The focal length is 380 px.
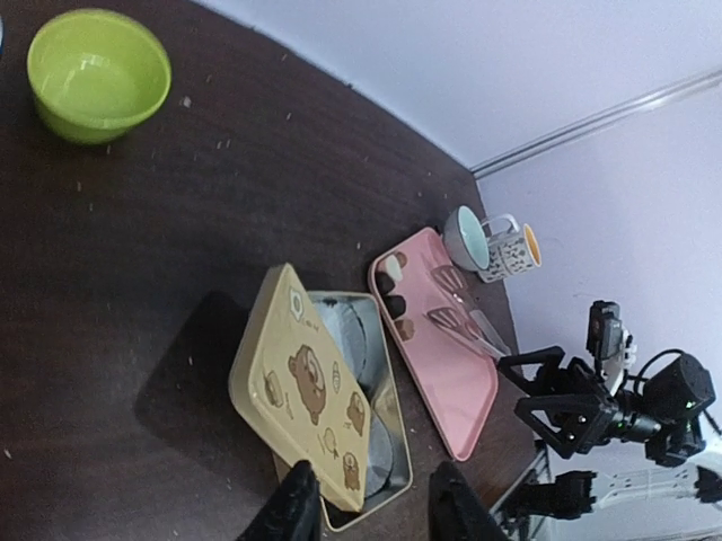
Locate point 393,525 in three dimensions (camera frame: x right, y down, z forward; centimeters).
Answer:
(2.4, 26.5, 35.4)

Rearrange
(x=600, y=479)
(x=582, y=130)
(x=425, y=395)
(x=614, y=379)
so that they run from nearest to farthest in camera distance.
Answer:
(x=614, y=379) < (x=425, y=395) < (x=600, y=479) < (x=582, y=130)

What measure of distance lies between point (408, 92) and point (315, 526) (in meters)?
0.690

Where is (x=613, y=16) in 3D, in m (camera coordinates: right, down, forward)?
(0.424, -0.465, 0.460)

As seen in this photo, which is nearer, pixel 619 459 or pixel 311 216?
pixel 311 216

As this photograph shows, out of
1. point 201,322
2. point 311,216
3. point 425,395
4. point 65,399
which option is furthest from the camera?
point 425,395

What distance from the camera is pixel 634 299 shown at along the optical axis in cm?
70.6

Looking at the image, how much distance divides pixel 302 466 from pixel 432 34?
61.2cm

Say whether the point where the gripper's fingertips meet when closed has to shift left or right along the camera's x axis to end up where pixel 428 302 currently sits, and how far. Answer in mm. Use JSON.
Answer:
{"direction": "right", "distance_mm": 80}

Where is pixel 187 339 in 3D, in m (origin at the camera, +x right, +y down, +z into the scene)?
(-0.135, 0.043, 0.256)

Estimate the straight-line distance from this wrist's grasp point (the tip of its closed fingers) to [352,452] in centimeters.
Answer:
21.3

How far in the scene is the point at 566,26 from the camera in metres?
0.493

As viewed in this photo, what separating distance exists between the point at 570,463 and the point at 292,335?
0.836 meters

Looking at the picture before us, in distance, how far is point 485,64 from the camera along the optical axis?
0.586 metres

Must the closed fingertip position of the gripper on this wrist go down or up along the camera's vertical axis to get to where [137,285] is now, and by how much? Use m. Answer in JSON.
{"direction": "up", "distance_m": 0.050}

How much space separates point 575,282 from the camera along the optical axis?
796 mm

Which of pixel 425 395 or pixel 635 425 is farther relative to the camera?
pixel 425 395

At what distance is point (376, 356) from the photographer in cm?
36.4

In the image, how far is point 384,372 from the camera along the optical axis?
35.8cm

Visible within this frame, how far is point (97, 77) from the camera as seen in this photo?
0.222 m

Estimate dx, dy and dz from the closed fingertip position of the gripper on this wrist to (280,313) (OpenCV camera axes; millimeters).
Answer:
(-57, -33, 135)

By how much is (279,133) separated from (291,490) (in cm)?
39.5

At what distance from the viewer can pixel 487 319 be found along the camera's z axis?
70.3cm

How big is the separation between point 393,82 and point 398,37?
103 mm

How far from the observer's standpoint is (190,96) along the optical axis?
31.1 centimetres

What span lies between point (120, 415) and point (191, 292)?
4.24 inches

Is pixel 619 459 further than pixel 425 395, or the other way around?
pixel 619 459
